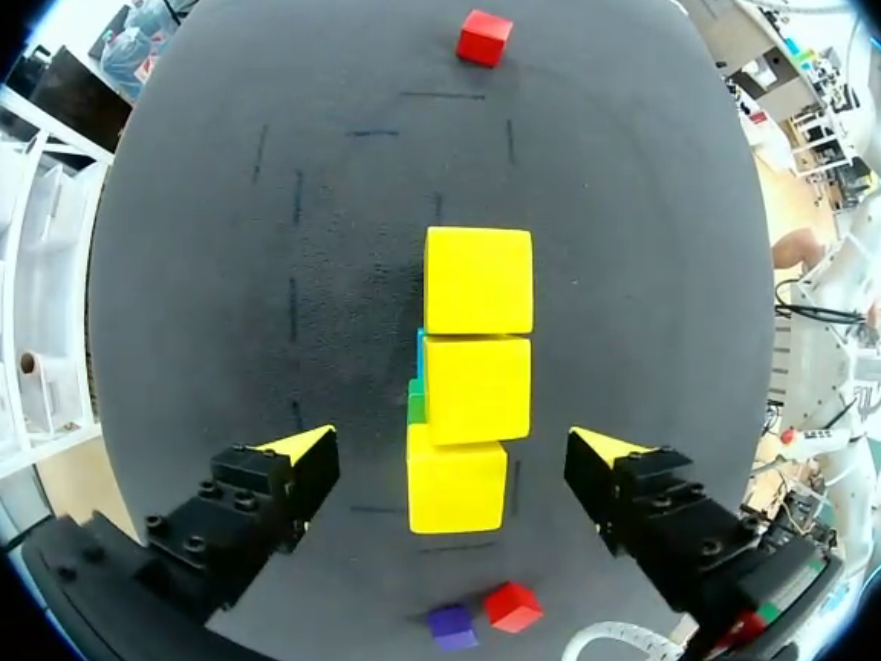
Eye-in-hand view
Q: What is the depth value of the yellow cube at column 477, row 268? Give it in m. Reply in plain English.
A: The yellow cube at column 477, row 268 is at a depth of 0.090 m.
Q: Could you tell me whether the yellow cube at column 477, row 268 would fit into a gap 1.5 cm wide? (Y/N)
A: N
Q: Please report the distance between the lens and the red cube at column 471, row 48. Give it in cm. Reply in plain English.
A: The red cube at column 471, row 48 has a depth from the camera of 16.7 cm.
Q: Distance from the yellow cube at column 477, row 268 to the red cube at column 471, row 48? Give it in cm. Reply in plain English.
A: The real-world distance between the red cube at column 471, row 48 and the yellow cube at column 477, row 268 is approximately 18.9 cm.
